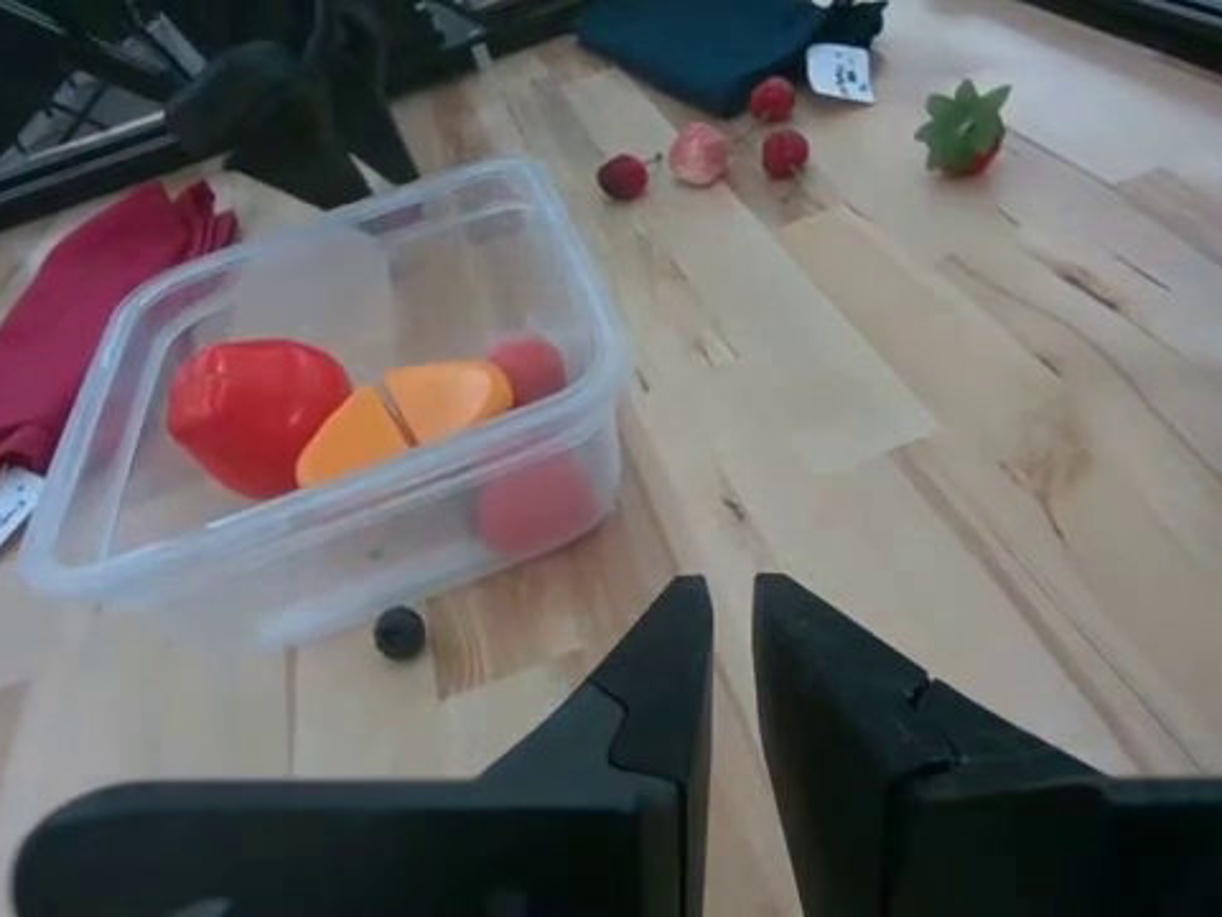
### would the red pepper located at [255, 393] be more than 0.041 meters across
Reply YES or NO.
YES

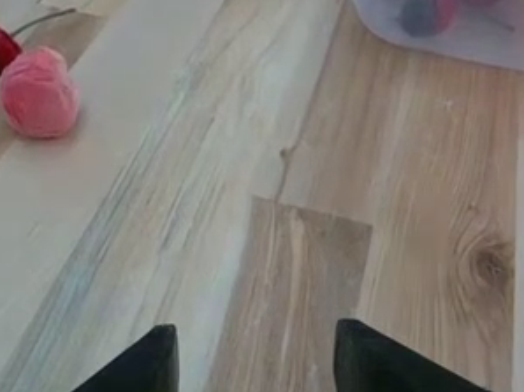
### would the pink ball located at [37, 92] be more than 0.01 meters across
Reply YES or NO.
YES

